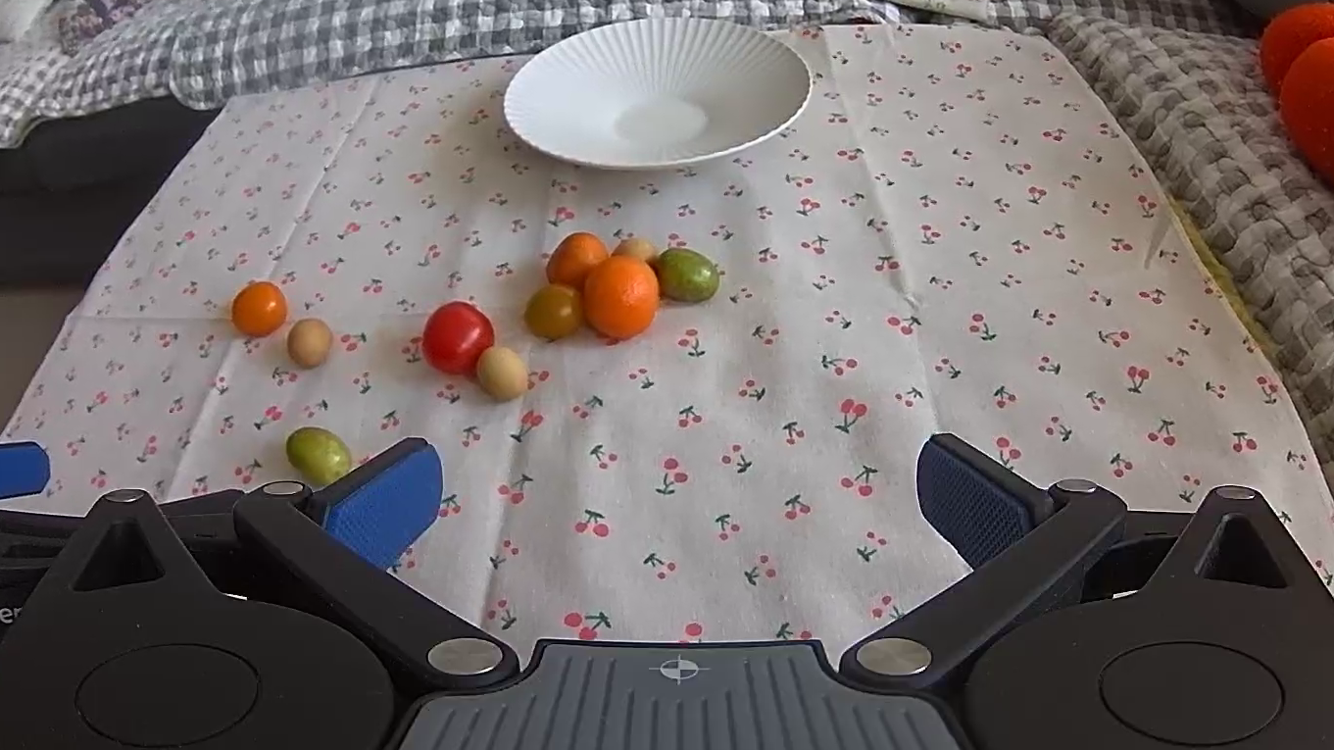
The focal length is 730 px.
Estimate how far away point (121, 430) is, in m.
0.340
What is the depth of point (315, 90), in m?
0.623
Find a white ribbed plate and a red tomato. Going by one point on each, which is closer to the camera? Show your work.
White ribbed plate: pixel (644, 91), depth ~ 54.7 cm
Red tomato: pixel (460, 330), depth ~ 35.4 cm
Depths: 35.4 < 54.7
Closer to the camera: red tomato
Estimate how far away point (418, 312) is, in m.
0.401
